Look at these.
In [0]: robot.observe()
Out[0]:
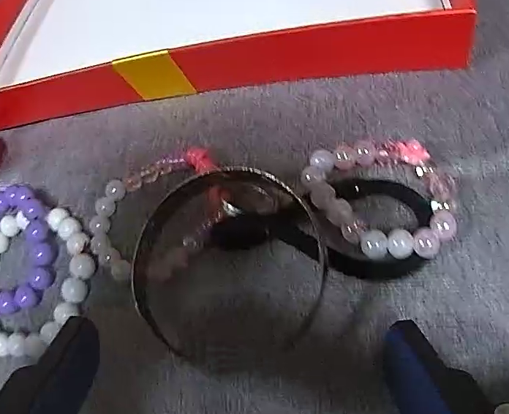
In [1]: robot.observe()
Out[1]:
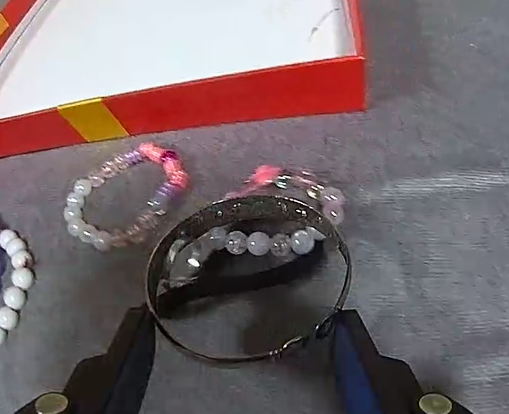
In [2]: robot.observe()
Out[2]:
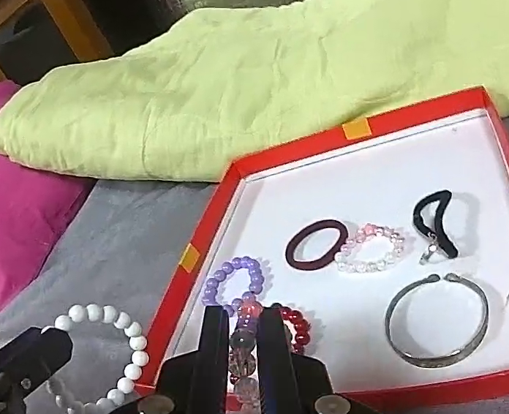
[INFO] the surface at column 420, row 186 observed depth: 33.4 cm
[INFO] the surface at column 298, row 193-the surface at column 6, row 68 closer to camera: the surface at column 298, row 193
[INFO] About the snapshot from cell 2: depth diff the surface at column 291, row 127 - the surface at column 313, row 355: 17.4 cm
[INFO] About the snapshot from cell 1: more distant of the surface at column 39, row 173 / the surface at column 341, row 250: the surface at column 39, row 173
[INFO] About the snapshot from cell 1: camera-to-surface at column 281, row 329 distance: 14.3 cm
